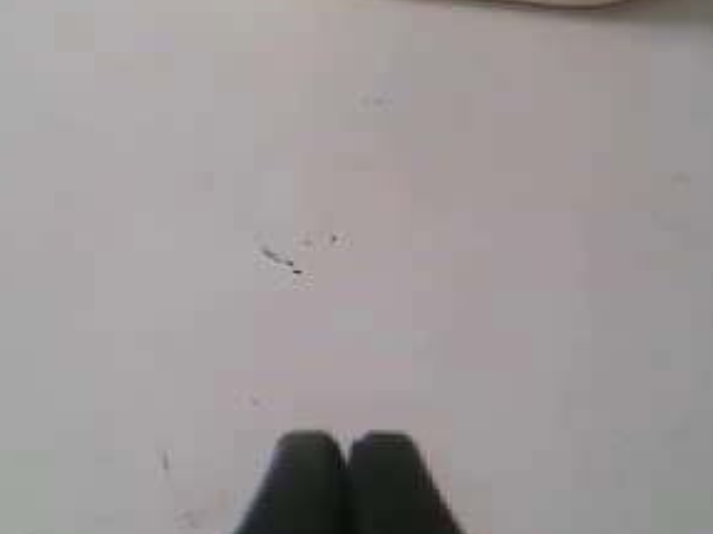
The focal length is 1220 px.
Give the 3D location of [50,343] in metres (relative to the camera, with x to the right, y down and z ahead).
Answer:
(-0.077, 0.019, 0.309)

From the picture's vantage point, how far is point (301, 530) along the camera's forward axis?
0.315 ft

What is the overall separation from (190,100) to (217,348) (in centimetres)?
10.5

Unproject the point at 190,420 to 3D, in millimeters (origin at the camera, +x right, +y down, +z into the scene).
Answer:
(-40, 37, 293)

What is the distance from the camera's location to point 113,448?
0.941 feet

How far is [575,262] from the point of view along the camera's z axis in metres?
0.34

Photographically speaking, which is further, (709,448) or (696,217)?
(696,217)

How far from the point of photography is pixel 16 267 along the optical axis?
328mm

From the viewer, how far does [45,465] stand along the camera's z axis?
0.928 feet

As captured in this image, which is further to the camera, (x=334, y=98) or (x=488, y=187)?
(x=334, y=98)

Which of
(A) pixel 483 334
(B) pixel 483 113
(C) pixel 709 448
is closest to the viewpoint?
(C) pixel 709 448

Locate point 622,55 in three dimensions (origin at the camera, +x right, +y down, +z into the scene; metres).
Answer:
(0.088, -0.070, 0.405)

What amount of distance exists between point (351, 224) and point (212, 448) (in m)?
0.08

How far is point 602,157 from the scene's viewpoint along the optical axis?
1.208 ft

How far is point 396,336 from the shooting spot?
1.030 feet

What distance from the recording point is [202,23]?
0.41m

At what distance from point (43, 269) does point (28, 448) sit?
5.9 cm

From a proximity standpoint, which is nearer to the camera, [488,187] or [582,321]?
[582,321]

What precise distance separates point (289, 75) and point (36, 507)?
173 mm

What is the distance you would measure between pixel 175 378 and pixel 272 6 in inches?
6.64

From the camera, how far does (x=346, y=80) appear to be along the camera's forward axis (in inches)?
15.42

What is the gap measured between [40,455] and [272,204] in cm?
10.1

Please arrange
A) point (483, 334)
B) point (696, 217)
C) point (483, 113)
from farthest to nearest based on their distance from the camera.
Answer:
point (483, 113) > point (696, 217) > point (483, 334)
